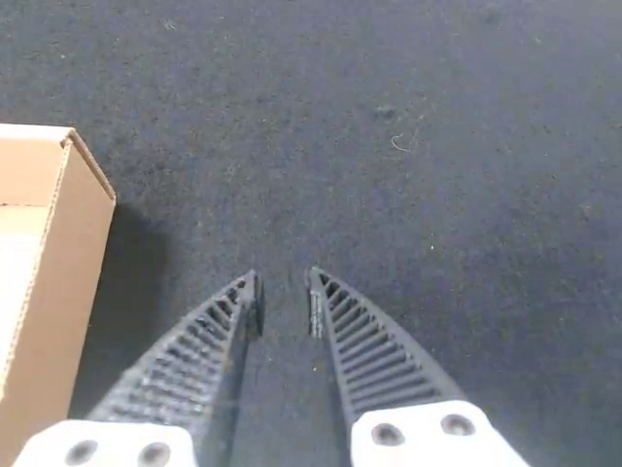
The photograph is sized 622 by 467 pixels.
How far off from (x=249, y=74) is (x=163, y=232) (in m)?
0.103

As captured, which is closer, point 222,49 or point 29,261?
point 29,261

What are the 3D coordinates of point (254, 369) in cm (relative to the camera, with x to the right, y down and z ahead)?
(-2.0, 5.5, 17.2)

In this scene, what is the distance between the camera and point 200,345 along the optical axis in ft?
0.327

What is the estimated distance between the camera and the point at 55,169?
0.174 metres

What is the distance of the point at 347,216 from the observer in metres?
0.204

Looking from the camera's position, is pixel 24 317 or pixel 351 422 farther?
pixel 24 317

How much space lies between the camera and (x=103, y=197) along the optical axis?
7.42 inches

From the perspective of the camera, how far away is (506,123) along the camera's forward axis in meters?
0.233

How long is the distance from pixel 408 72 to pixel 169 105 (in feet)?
0.433

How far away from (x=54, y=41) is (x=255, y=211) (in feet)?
0.526

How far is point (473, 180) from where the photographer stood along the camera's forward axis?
0.216 meters

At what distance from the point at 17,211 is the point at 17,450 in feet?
0.359

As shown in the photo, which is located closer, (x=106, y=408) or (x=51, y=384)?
(x=106, y=408)

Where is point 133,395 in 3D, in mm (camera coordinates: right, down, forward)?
(-33, 33, 86)

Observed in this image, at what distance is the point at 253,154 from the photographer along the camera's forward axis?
218 millimetres

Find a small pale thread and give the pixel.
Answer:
(400, 145)

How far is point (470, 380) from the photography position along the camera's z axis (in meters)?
0.173
